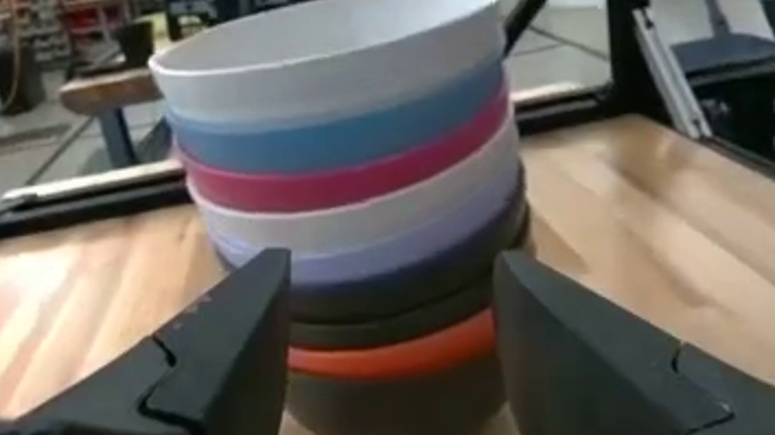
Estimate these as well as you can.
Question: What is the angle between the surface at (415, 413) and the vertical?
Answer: about 8 degrees

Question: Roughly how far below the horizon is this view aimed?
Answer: about 24 degrees

